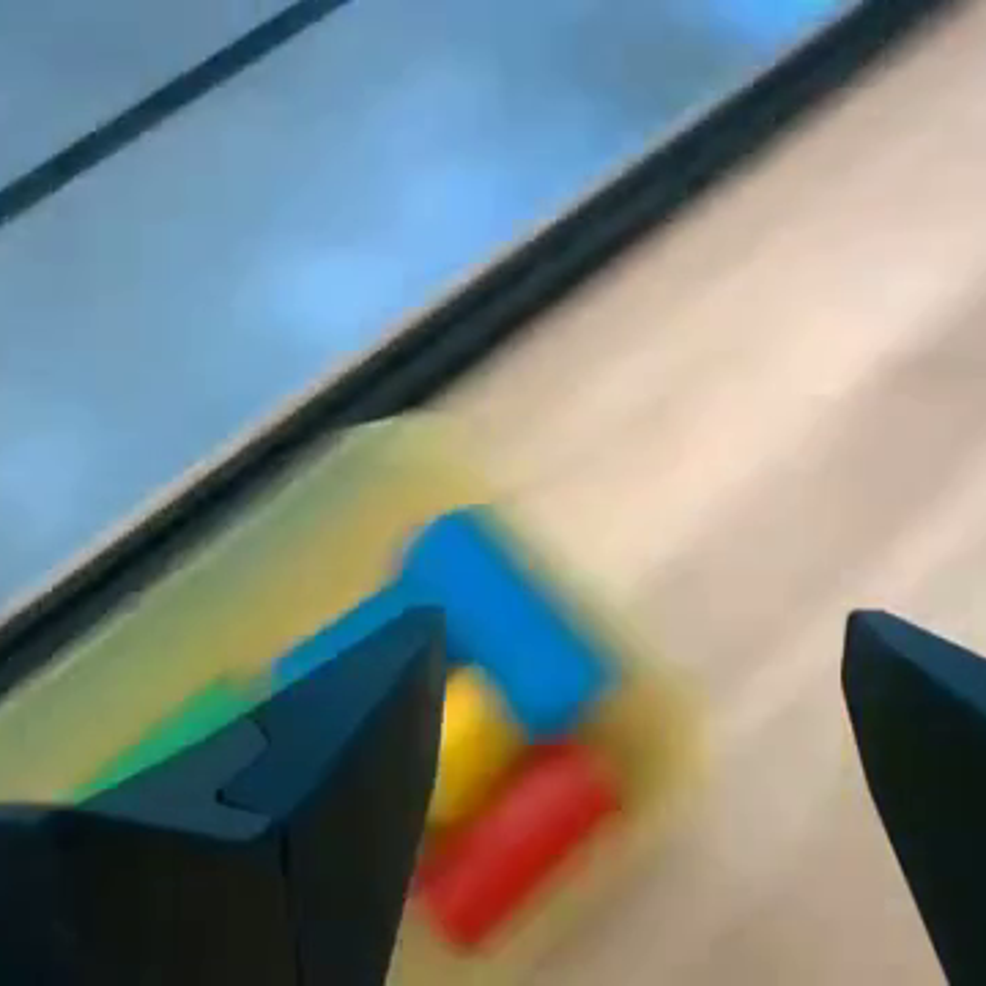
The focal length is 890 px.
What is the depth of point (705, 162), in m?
0.338
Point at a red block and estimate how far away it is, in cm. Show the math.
Location: (483, 872)
Edges: (433, 919), (595, 757)
Size in pixels = √((595 - 433)² + (919 - 757)²) = 229 px
Real size ≈ 5.6 cm
Distance from the camera = focal length × real size / size in pixels = 890 × 5.6 / 229 = 21.8 cm
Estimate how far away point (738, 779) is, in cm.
25.6
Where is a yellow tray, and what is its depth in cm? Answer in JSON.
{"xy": [305, 551], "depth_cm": 28.7}
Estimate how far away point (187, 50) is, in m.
1.442
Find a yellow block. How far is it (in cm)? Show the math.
Location: (483, 740)
Edges: (469, 813), (487, 683)
Size in pixels = √((487 - 469)² + (813 - 683)²) = 131 px
Real size ≈ 3.3 cm
Distance from the camera = focal length × real size / size in pixels = 890 × 3.3 / 131 = 22.4 cm
